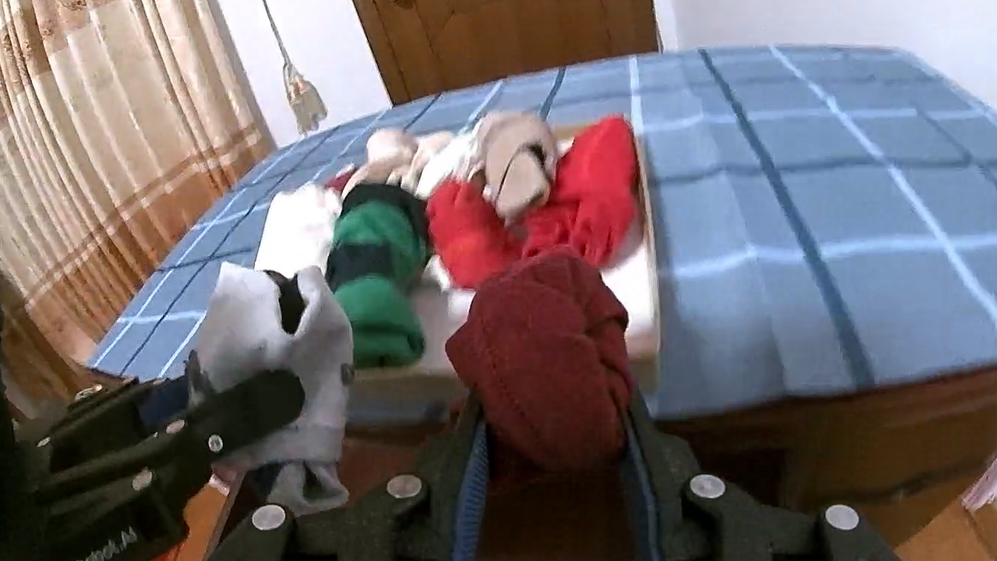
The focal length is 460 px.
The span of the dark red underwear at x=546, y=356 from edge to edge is 37mm.
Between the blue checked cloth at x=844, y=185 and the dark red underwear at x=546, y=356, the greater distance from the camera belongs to the blue checked cloth.
